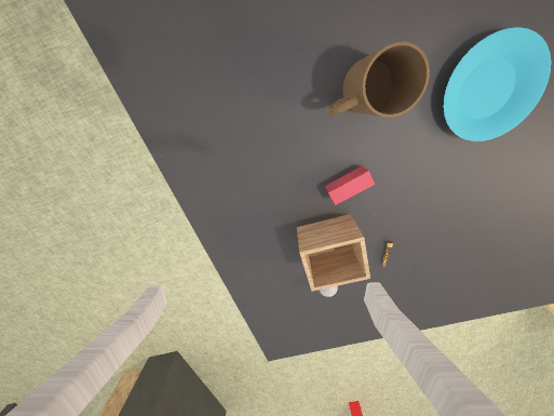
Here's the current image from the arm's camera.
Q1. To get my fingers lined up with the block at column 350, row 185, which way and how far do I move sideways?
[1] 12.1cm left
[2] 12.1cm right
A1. [2]

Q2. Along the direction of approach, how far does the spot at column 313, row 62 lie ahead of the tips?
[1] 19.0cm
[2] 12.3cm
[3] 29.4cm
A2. [3]

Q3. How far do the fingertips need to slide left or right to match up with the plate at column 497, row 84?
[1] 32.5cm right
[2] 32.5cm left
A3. [1]

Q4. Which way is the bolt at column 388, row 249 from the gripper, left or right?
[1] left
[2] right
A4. [2]

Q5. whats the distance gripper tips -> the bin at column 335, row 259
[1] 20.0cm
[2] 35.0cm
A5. [2]

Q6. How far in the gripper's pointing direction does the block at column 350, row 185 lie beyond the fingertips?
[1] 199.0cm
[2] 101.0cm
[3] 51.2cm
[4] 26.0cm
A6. [4]

